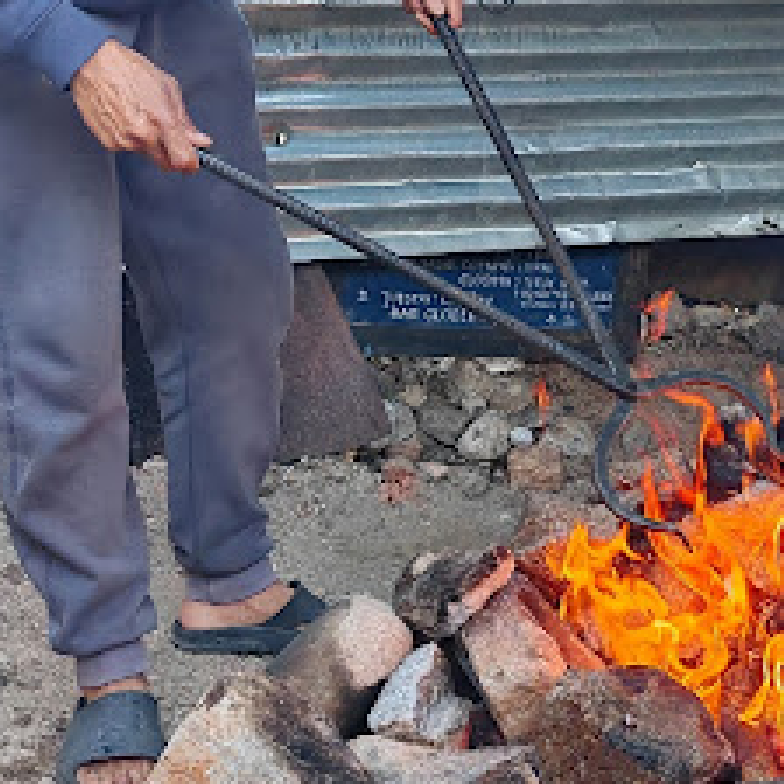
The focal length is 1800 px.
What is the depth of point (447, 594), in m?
3.080
